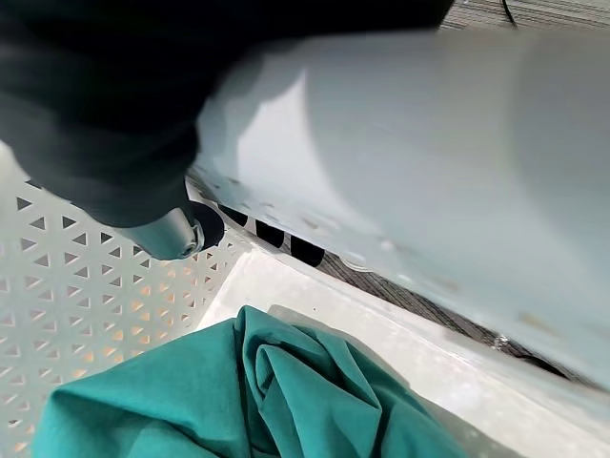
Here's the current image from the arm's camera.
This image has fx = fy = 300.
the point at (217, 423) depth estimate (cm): 11.3
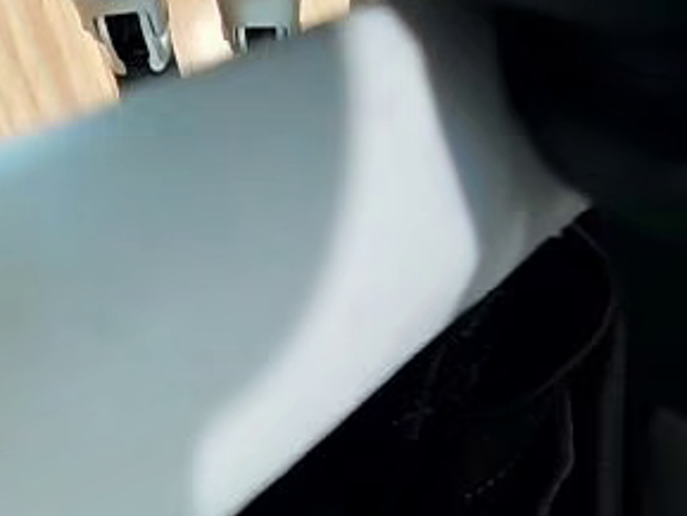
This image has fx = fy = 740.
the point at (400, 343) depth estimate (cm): 7.5
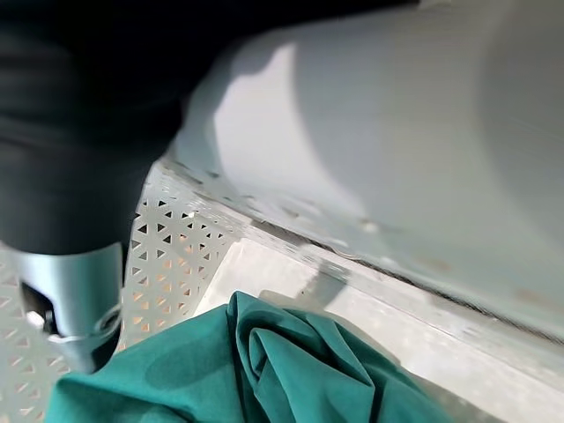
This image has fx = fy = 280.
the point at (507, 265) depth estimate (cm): 4.8
